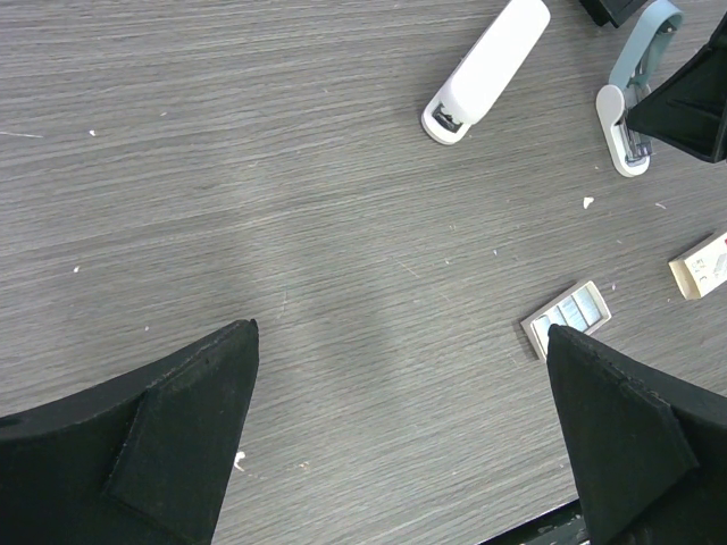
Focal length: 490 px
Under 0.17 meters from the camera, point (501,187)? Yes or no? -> no
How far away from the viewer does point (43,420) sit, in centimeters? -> roughly 7.8 centimeters
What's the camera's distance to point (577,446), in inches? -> roughly 4.6 inches
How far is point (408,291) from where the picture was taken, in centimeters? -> roughly 29.9 centimeters
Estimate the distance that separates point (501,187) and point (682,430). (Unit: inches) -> roughly 10.4 inches
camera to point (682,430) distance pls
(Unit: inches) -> roughly 2.8 inches
